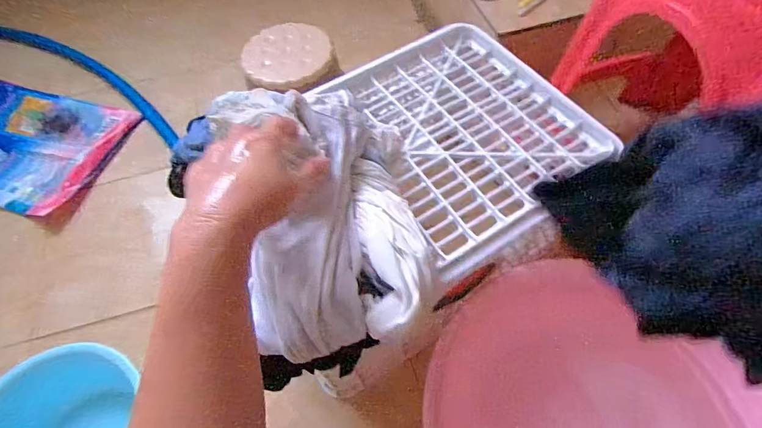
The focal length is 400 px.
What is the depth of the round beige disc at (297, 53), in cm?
79.9
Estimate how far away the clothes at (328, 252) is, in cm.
40.4
